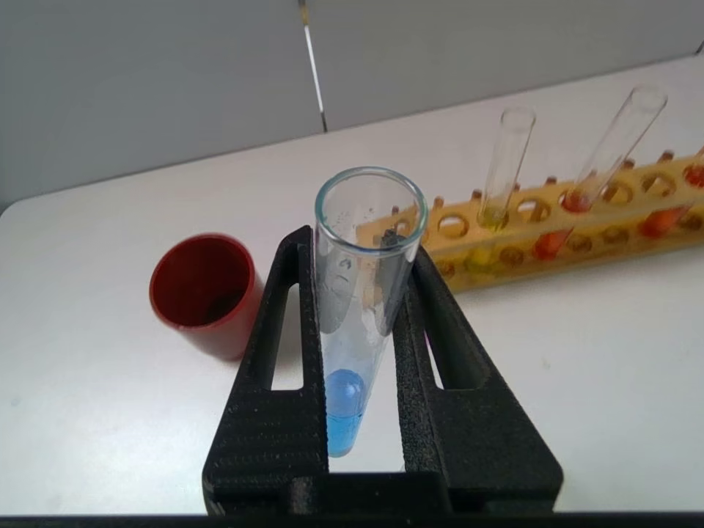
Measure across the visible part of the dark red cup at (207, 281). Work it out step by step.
Physical size: about 8.5 cm
Edge pixels: (188, 340), (224, 234)
Size in the image = sqrt((224 - 188)^2 + (340 - 234)^2) = 112 px
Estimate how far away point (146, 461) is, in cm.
38.6
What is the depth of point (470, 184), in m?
0.47
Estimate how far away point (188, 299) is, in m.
0.40
